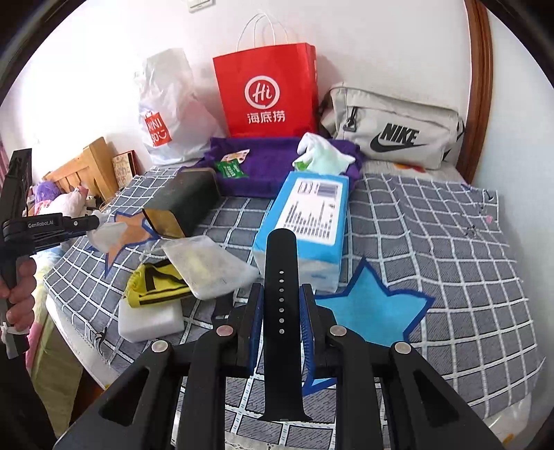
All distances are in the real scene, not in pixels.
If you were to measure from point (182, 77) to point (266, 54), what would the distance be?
205 mm

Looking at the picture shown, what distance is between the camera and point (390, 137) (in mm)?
394

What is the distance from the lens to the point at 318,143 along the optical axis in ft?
1.162

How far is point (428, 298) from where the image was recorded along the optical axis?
0.636 feet

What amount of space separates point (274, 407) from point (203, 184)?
0.325m

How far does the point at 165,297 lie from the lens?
0.194 m

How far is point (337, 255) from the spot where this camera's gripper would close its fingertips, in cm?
8.7

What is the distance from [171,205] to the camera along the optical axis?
274 millimetres

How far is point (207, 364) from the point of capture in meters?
0.058

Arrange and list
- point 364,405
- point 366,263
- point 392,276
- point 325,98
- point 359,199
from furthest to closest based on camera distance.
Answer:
point 325,98, point 359,199, point 366,263, point 392,276, point 364,405

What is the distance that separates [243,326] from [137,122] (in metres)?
0.932

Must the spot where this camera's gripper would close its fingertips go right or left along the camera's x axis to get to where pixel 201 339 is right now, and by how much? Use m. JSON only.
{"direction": "left", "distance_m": 0.032}

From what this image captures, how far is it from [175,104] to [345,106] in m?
0.400

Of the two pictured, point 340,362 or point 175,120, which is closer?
point 340,362

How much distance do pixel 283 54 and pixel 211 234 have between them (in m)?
0.407

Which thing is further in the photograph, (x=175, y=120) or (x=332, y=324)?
(x=175, y=120)

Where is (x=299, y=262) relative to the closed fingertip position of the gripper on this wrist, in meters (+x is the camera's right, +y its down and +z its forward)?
(0.017, -0.010, 0.075)

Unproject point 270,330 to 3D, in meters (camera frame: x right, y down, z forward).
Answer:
(-0.005, 0.049, 0.102)

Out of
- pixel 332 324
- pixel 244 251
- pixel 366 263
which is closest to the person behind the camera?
pixel 332 324

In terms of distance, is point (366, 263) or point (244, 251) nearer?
point (366, 263)

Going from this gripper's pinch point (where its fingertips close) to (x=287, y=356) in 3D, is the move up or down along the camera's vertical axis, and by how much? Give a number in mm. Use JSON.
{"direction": "down", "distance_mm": 23}

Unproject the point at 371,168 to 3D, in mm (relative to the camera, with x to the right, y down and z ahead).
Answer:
(196, -145, 419)

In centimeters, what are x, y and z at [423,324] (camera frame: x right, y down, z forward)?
(15.0, 9.4, 17.5)

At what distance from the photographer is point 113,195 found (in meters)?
0.795

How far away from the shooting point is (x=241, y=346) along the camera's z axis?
0.072m

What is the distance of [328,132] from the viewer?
491 mm

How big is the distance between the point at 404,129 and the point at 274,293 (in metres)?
0.463
